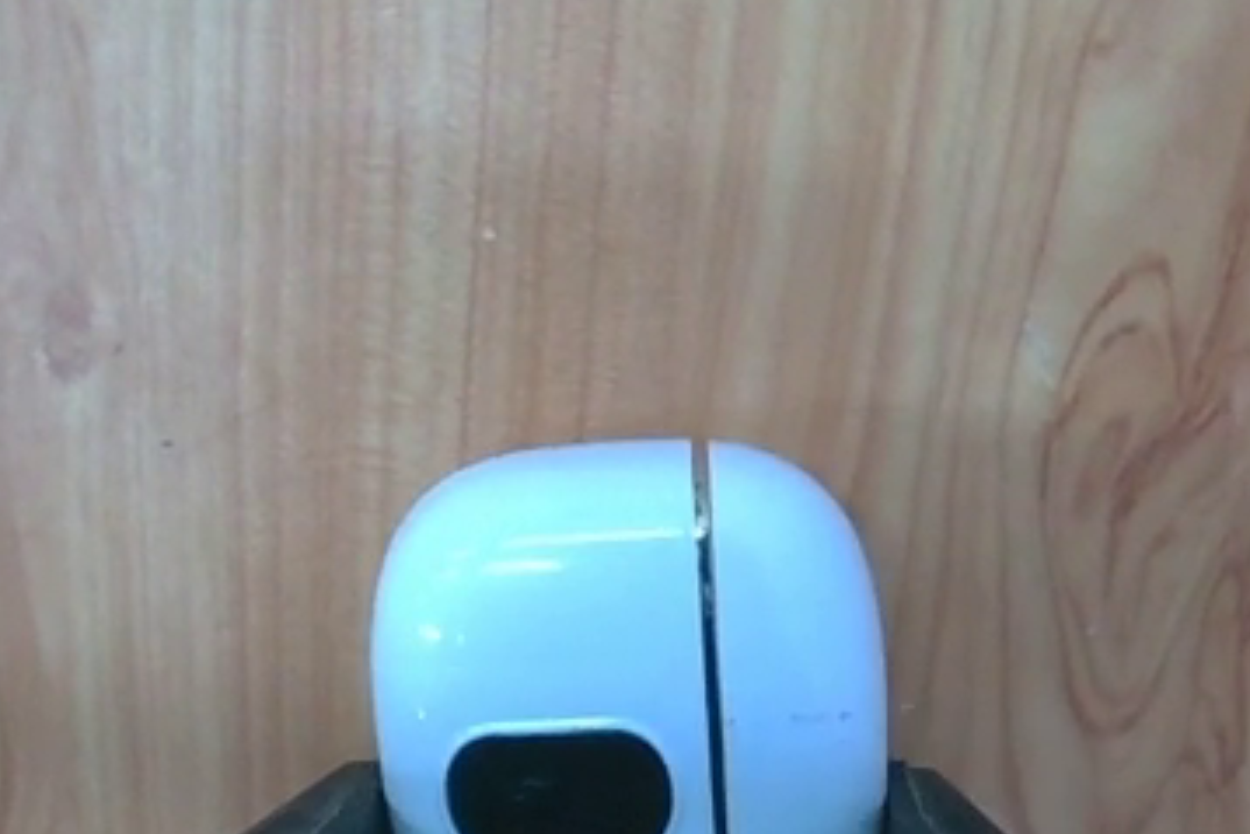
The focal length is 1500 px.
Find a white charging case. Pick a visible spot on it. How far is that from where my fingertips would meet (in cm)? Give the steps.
Where the fingertips would meet: at (616, 812), depth ~ 14.9 cm
White charging case: at (623, 601), depth ~ 12.2 cm
Forward = object depth - fingertip depth = 12.2 - 14.9 = -2.7 cm
Right of the fingertips ~ 0.2 cm
Down from the fingertips ~ -2.0 cm
Total distance = sqrt(forward**2 + right**2 + down**2) = sqrt((-2.7)**2 + 0.2**2 + (-2.0)**2) = 3.4 cm
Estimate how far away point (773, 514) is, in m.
0.124
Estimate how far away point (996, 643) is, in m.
0.148
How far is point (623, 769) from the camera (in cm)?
12.5
